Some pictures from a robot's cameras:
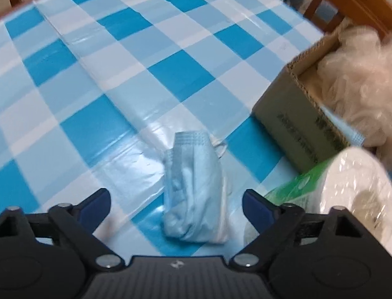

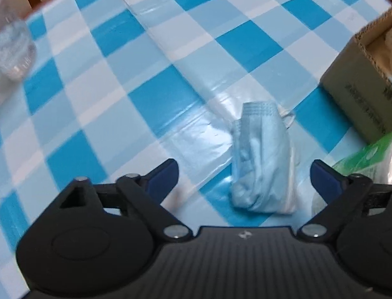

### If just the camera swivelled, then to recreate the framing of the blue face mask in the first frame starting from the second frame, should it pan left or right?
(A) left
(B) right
B

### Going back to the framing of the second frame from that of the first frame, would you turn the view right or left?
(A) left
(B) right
A

